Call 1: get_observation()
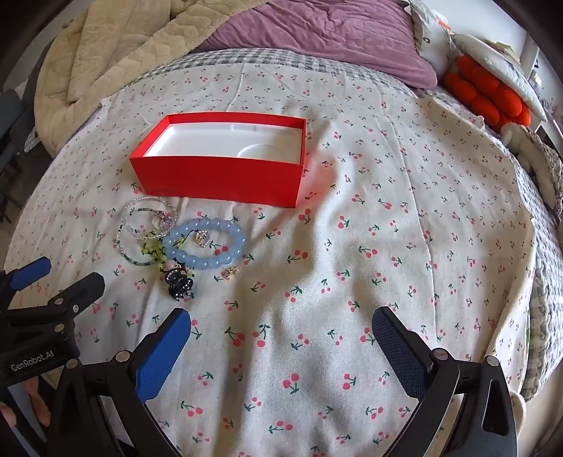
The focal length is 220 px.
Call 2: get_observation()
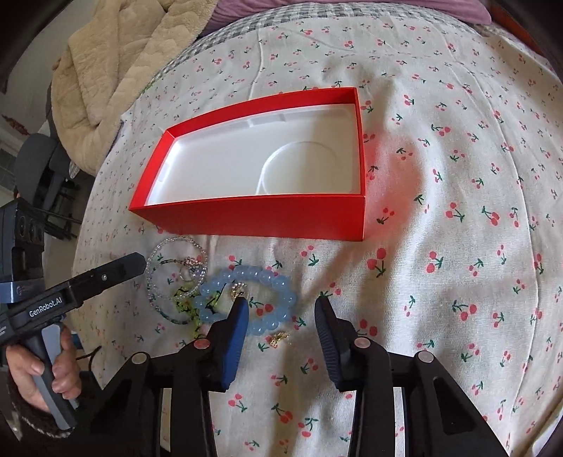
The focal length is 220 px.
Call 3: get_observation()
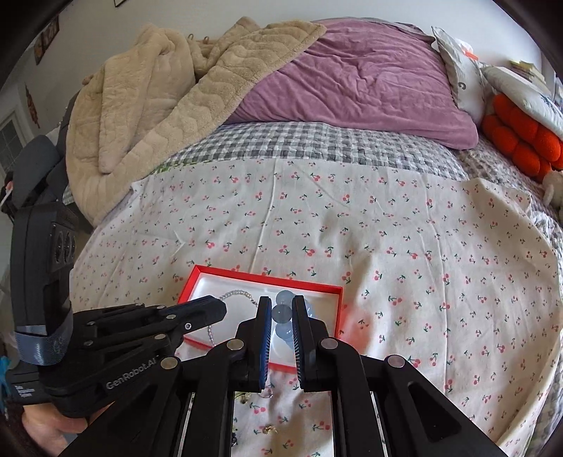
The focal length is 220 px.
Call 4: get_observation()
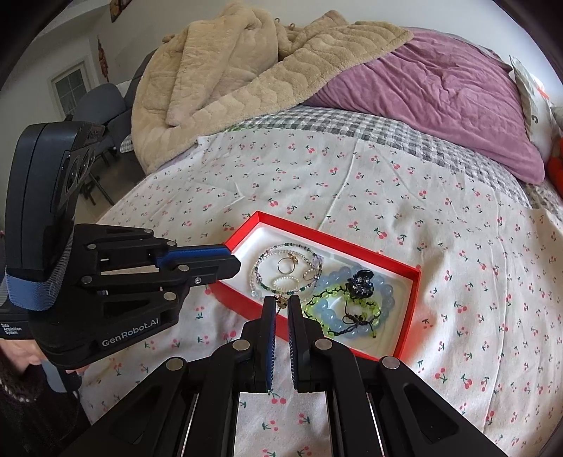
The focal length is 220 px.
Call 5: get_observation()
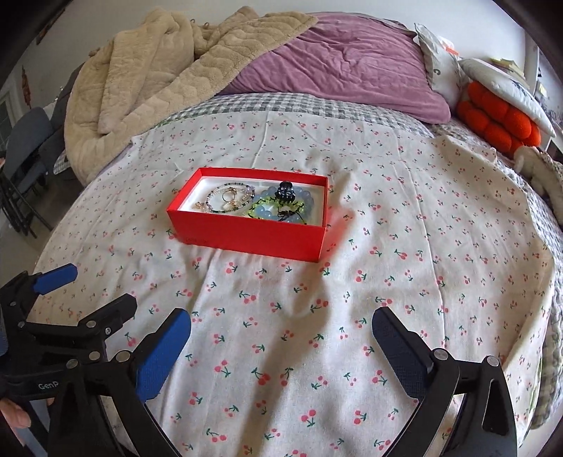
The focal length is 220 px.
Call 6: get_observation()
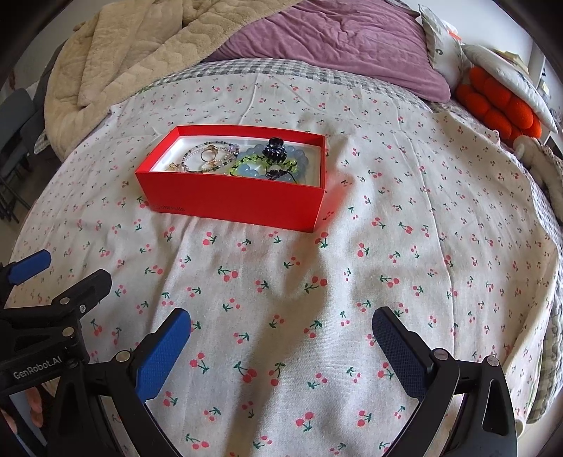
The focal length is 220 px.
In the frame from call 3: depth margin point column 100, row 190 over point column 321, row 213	0.13 metres
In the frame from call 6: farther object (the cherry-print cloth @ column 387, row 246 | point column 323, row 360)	the cherry-print cloth @ column 387, row 246
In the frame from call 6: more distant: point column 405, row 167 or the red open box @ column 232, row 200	point column 405, row 167
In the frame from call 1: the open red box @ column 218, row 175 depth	0.19 metres
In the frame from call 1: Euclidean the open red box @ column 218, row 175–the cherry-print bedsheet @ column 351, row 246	0.14 metres
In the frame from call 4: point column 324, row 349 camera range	0.07 metres
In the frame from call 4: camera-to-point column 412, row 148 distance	0.33 metres
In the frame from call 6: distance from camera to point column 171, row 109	0.31 metres
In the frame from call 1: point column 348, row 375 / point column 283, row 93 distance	0.44 metres
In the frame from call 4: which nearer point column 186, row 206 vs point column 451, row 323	point column 451, row 323
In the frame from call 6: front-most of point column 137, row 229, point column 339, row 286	point column 339, row 286
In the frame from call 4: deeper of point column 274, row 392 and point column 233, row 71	point column 233, row 71
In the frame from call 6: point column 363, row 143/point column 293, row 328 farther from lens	point column 363, row 143
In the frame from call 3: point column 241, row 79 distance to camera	0.47 metres
